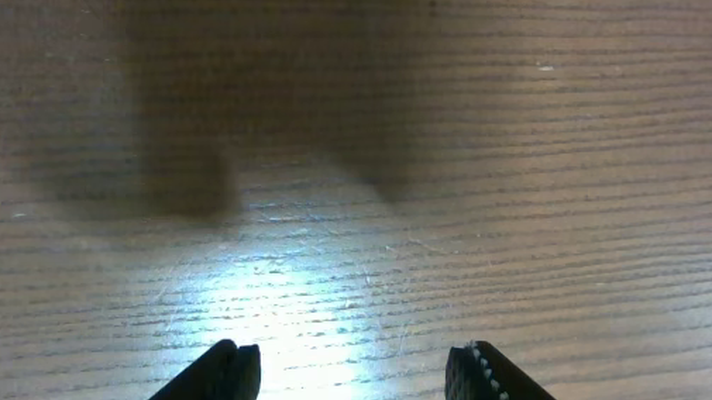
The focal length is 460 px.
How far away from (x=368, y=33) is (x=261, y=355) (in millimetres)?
96

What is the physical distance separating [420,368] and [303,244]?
5.9 centimetres

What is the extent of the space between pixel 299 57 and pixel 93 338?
9.4 centimetres

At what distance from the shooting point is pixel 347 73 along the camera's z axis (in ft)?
0.396

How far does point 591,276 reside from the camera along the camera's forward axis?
0.154 metres

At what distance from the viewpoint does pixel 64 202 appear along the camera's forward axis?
0.114 metres

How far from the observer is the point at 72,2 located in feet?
0.341

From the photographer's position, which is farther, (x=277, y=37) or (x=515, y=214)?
(x=515, y=214)

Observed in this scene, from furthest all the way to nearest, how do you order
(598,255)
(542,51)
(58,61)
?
(598,255) → (542,51) → (58,61)

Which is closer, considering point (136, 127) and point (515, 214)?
point (136, 127)

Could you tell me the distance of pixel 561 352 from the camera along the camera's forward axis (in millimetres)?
159

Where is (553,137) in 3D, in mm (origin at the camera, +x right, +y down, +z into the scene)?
(59, -19, 138)

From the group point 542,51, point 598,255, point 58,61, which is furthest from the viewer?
point 598,255

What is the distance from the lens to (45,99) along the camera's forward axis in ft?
0.352

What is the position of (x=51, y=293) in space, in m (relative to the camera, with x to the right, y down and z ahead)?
(-0.080, 0.025, 0.118)

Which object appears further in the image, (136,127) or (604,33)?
(604,33)

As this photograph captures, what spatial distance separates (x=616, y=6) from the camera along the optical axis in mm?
132

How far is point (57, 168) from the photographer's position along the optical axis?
4.38 inches

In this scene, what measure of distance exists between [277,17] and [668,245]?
14.9cm

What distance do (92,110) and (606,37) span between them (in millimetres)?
142

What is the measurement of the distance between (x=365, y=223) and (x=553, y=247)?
6.3cm

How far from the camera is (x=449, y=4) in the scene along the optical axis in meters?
0.122

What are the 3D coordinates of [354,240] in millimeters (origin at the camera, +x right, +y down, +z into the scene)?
(0, 12, 132)
